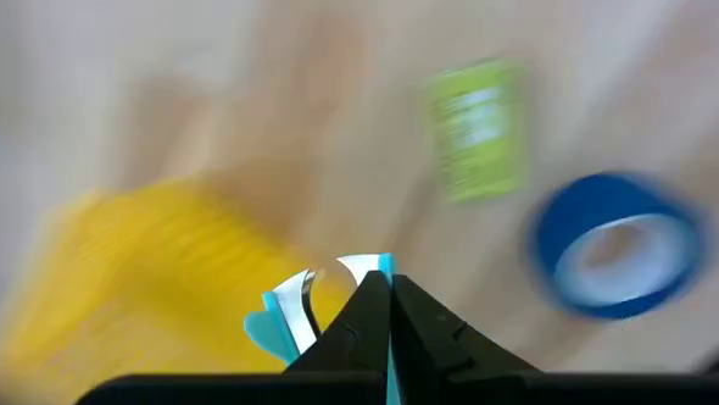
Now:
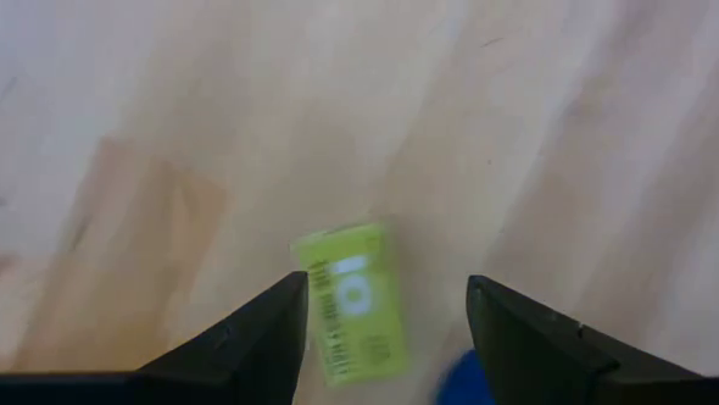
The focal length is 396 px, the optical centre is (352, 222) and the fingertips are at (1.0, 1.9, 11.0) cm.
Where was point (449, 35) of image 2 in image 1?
out of view
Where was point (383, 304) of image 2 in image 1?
[505, 131]
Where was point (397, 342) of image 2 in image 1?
[513, 164]
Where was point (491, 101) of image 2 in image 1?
out of view
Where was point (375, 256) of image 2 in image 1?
[503, 89]
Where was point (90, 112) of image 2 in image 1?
out of view
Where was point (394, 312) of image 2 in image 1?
[515, 138]
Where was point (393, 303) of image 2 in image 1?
[516, 130]
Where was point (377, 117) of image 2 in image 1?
out of view
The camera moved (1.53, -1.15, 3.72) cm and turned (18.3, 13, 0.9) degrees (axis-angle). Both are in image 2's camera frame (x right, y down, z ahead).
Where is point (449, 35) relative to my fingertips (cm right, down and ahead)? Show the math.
In image 1: out of view, so can't triangulate
Depth by eye: about 13.8 cm
Right of the camera = (x - centre x) * depth / focal length = (449 - 352) * 13.8 / 396 = 3.4 cm
Down from the camera = (y - centre y) * depth / focal length = (35 - 222) * 13.8 / 396 = -6.5 cm
From the fingertips = (right, down, depth) - fingertips = (3.4, -6.5, 13.8) - (1.0, 1.9, 11.0) = (2.4, -8.4, 2.8) cm
Is that point where the fingertips would close? no
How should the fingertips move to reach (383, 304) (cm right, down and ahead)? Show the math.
In image 1: (505, 131)
Lens distortion: small
Without the rotation = (505, 131) rotated by (-18.3, -13, -0.9) degrees = (405, 260)
Shift in y = 260 - 304 = -44 px
Pixels from centre = 260 - 222 = 38 px
Depth = (focal length * move down - pixels from centre * move ahead) / shift = (396 * (-1.15) - 38 * 3.72) / (-44) = (-455.4 - 141.36) / (-44) = -596.76 / (-44) = 13.6 cm
Right of the camera = (x - centre x) * depth / focal length = (383 - 352) * 13.6 / 396 = 1.1 cm
Down from the camera = (y - centre y) * depth / focal length = (304 - 222) * 13.6 / 396 = 2.8 cm
From the fingertips = (right, down, depth) - fingertips = (1.1, 2.8, 13.6) - (1.0, 1.9, 11.0) = (0.1, 0.9, 2.6) cm
Is that point where the fingertips would close? no
